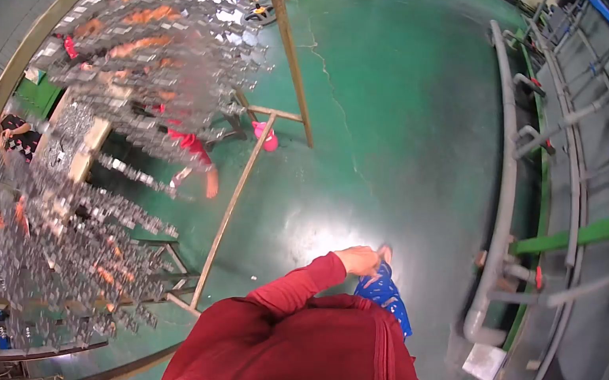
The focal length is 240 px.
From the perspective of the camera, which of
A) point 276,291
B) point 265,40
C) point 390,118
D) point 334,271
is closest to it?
point 276,291

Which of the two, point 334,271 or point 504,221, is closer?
point 334,271

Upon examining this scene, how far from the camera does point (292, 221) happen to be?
1466 mm

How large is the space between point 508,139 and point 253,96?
6.144ft

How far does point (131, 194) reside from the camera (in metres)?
1.552

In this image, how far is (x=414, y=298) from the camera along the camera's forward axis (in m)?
1.245

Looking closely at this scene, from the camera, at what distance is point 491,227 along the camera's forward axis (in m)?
1.246

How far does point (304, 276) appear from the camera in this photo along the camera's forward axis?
40.4cm

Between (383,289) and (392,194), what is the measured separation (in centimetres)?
87.6

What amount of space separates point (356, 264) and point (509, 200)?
1368 millimetres

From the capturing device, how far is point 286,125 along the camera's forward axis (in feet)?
5.271

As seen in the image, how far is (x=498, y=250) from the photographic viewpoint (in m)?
1.054

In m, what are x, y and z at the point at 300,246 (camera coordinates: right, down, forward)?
(-0.023, 0.330, 1.398)

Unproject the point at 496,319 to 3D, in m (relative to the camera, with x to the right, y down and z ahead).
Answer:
(1.233, 0.796, 1.000)

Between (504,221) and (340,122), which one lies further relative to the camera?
(340,122)

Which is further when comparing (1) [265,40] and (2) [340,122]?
(1) [265,40]

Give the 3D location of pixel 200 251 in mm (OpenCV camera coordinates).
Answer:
(-684, 403, 1460)

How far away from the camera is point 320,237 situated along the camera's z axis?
139.7cm

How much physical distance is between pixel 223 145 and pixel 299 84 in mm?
903

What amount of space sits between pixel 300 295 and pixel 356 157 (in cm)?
126.5

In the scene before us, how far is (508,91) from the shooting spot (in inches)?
51.64

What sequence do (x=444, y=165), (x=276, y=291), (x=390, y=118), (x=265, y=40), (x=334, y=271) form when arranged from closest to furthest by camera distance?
1. (x=276, y=291)
2. (x=334, y=271)
3. (x=444, y=165)
4. (x=390, y=118)
5. (x=265, y=40)

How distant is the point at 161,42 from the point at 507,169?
179.3cm
